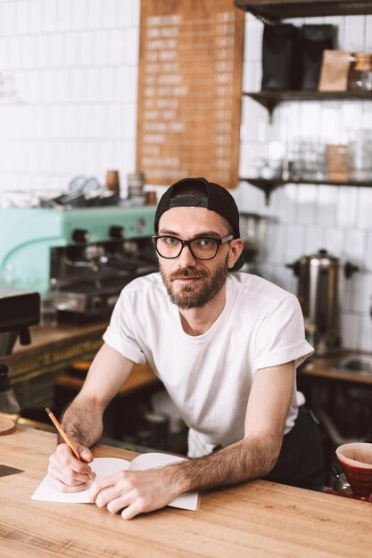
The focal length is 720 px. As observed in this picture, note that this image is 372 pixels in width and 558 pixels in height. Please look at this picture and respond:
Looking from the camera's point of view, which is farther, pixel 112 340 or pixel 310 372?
pixel 310 372

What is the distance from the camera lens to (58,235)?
11.3ft

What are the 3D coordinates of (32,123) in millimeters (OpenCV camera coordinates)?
(-1106, -1122, 5199)

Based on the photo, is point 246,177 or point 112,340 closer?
point 112,340

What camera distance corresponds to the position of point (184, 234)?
79.7 inches

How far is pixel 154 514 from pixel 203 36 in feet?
11.8

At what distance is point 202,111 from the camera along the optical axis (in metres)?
4.54

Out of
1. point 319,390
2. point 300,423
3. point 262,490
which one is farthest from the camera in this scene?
point 319,390

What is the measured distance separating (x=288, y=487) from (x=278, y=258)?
276 centimetres

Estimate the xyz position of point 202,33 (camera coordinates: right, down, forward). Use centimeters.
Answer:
(10, -154, 451)

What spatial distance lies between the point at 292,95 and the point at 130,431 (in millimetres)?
2045

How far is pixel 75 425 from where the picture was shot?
1980mm

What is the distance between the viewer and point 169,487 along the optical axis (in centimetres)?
158

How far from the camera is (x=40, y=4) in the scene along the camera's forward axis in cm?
507

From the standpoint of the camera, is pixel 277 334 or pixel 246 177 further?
pixel 246 177

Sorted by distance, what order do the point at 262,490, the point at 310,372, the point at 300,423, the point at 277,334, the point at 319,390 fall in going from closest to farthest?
the point at 262,490 < the point at 277,334 < the point at 300,423 < the point at 310,372 < the point at 319,390

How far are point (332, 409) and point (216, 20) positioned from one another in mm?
2439

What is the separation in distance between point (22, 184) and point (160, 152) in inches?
46.6

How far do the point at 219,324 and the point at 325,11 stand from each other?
254 cm

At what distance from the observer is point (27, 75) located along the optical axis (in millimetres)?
5180

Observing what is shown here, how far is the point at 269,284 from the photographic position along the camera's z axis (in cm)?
225

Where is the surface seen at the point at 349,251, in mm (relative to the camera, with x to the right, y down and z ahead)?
(944, -157, 4172)

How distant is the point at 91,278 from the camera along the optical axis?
3723 millimetres
